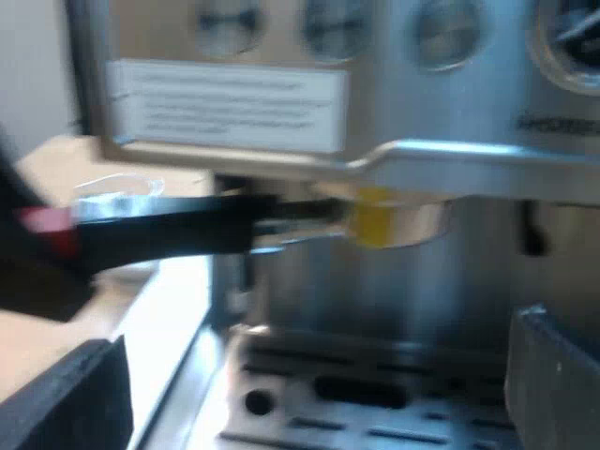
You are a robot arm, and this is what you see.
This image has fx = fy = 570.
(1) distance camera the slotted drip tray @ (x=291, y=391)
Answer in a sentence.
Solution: It's about 33 cm away.
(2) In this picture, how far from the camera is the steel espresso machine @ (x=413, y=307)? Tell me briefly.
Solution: 35 cm from the camera.
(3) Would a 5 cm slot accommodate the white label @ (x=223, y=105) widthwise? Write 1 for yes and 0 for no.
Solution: 1
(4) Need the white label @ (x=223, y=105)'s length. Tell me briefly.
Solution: Approximately 7 cm.
